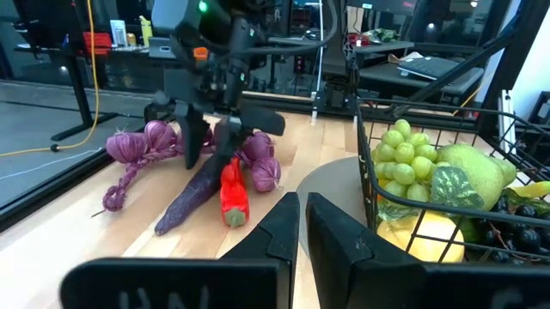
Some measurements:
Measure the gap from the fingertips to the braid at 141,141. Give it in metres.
About 0.401 meters.
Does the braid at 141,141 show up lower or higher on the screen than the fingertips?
Higher.
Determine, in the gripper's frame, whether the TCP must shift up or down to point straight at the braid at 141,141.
Down.
